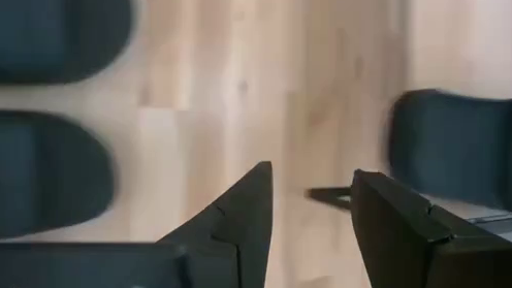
- wrist-cam fingertip alignment to the black slide near (41,16) (millimetres): left 180, then up 40
- the black slide near (41,16) depth (from camera) (millimetres): 236
